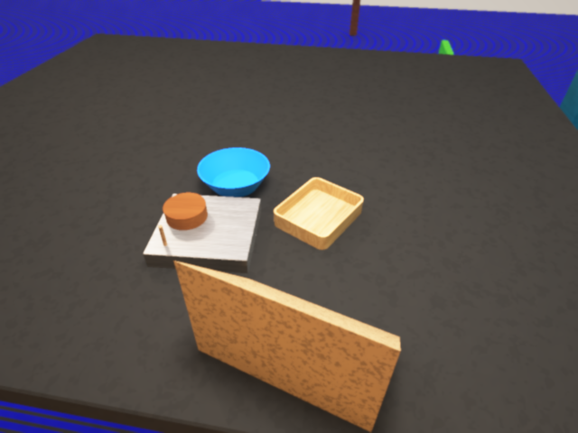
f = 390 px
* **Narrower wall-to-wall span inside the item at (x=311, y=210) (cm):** 6.7 cm
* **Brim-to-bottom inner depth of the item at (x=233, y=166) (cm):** 2.4 cm
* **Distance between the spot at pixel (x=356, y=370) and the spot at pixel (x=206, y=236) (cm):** 21.9 cm
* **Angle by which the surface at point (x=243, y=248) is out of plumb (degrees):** 89 degrees
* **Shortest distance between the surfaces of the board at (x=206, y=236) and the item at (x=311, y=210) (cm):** 1.8 cm
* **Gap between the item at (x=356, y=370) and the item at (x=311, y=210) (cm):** 6.7 cm
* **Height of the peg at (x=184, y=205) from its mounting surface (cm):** 1.6 cm
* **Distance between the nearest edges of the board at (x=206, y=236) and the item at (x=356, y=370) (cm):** 0.7 cm
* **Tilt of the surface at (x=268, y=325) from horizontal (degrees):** 90 degrees
